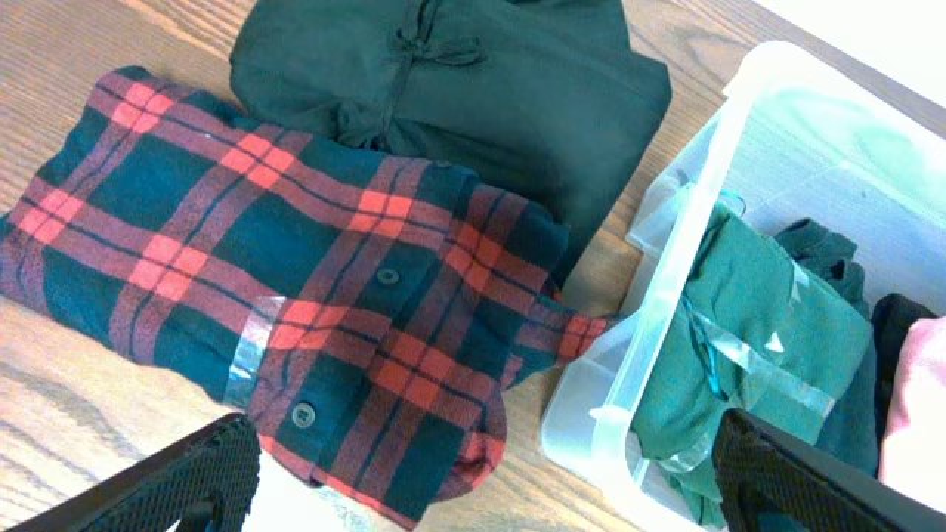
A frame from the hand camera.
Say left or right: where is the gripper relative to the container at pixel (806, 152) in the picture?
Left
Should the container at pixel (806, 152) go down or up in the frame in order to reach the pink garment at pixel (911, 473)?
Down
Which horizontal direction, as seen in the wrist camera image, should the pink garment at pixel (911, 473) be moved so it's aligned with the gripper?
Left
